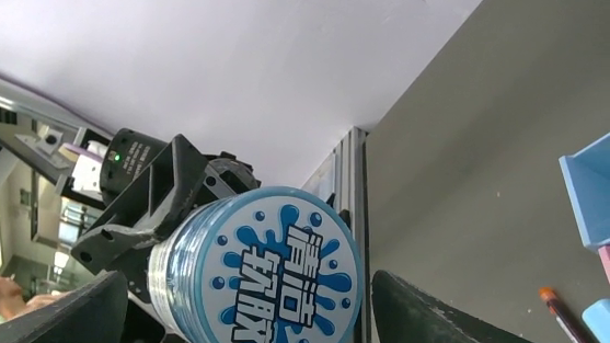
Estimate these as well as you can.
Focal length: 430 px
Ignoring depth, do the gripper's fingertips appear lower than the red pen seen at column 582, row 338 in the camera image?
No.
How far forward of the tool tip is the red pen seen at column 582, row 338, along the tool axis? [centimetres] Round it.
Roughly 5 centimetres ahead of the tips.
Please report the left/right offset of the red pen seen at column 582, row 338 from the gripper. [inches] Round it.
9 inches right, approximately.
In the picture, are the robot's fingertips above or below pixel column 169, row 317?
The robot's fingertips appear above pixel column 169, row 317 in the picture.
